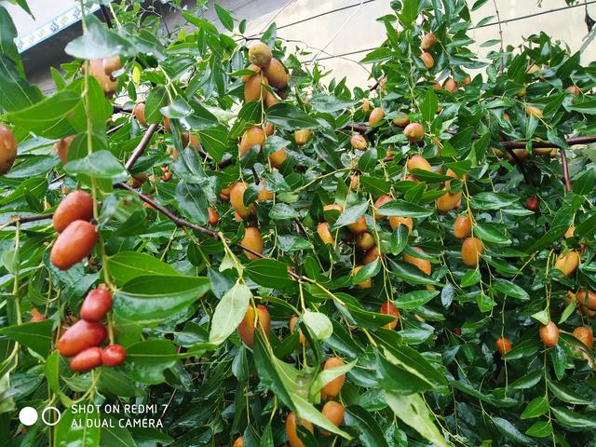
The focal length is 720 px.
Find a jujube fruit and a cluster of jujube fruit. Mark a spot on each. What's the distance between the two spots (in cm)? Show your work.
Jujube fruit: pixel (80, 337), depth ≈ 42.9 cm
Cluster of jujube fruit: pixel (90, 335), depth ≈ 43.2 cm
Offset in the image plane ≈ 0.5 cm
Depth offset = 43.2 - 42.9 = 0.3 cm
Distance = √(offset in the image plane² + depth offset²) = √(0.5² + 0.3²) = 0.6 cm
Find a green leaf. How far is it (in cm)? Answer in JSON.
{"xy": [157, 296], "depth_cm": 42.7}
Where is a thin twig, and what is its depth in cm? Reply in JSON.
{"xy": [141, 146], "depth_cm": 62.9}
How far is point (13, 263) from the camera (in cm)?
51.4
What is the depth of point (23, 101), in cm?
51.8
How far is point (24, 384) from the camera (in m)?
0.57
